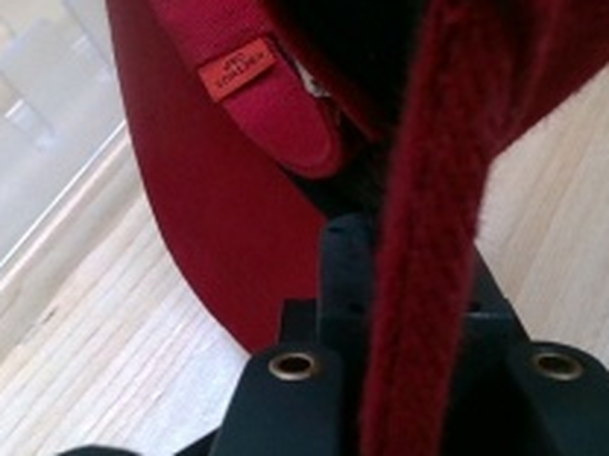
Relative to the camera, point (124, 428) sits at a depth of 24.3 cm.
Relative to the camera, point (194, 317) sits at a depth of 29.8 cm.
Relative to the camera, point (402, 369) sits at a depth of 6.5 cm.
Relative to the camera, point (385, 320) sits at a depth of 6.5 cm.
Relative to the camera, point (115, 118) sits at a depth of 36.2 cm.
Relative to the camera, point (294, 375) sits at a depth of 7.4 cm.
